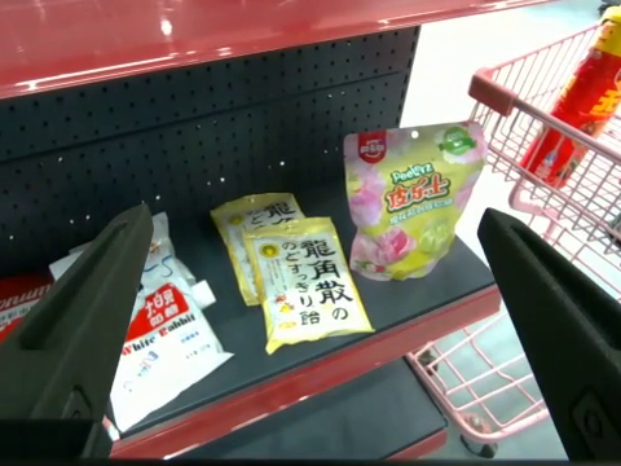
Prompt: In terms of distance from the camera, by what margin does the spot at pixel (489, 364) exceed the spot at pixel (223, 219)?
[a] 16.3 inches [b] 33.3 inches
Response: [a]

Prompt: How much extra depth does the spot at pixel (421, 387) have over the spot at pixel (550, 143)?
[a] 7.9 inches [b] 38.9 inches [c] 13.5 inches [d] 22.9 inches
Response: [c]

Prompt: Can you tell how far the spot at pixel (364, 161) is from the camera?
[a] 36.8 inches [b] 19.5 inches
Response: [b]

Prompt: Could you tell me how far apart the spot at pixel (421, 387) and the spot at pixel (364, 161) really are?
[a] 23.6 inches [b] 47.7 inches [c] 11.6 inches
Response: [a]

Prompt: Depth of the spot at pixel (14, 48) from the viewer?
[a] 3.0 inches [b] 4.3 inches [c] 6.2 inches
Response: [c]

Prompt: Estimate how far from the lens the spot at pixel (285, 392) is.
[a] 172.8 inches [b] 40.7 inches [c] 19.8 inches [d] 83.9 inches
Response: [c]

